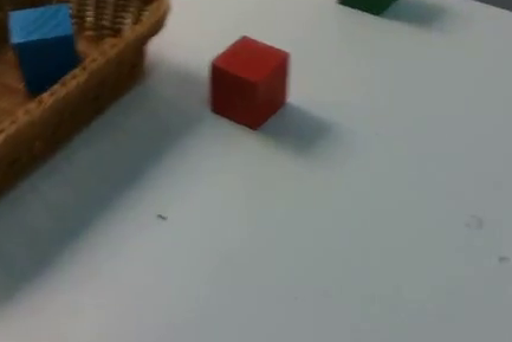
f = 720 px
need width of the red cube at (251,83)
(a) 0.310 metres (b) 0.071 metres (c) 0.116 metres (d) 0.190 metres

(b) 0.071 metres

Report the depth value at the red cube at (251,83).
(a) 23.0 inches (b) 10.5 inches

(a) 23.0 inches

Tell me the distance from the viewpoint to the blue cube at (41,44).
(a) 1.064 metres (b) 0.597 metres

(b) 0.597 metres

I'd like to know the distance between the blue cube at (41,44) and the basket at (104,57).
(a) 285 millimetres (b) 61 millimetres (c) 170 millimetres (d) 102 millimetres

(b) 61 millimetres

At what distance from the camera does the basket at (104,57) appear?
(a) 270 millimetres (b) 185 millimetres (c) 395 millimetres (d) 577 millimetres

(d) 577 millimetres

